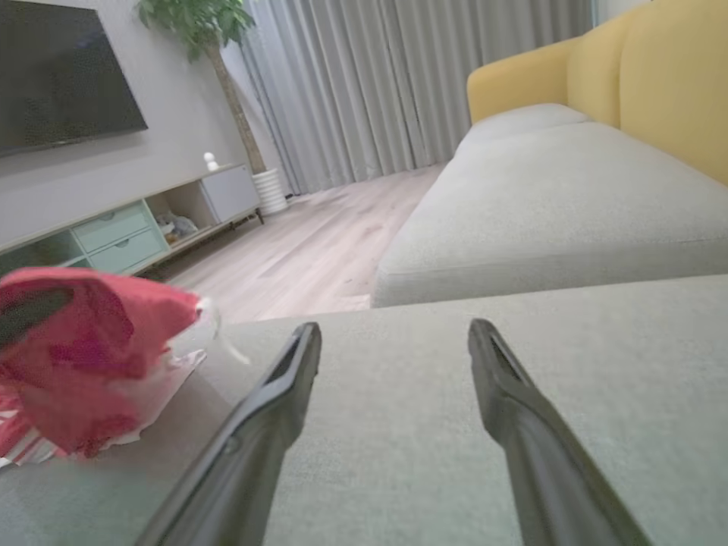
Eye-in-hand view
Operator: Work out how far the point at (551, 29) is from the garment at pixel (79, 356).
Robot: 11.9 ft.
Operator: How do the point at (451, 455) and the garment at pixel (79, 356) compare, which is closer to the camera?
Robot: The point at (451, 455).
Operator: I need the actual distance from the point at (268, 254) to the point at (451, 455), not the on-screen one.
Robot: 7.1 ft.
Operator: How far does the camera sit from the point at (408, 209)?
Robot: 7.5 ft.
Operator: Which of the two, the point at (268, 254) or the point at (300, 123), is further from the camera?
Robot: The point at (300, 123).
Operator: From this vantage point, how far off is the point at (551, 29)?
Robot: 9.4 ft.
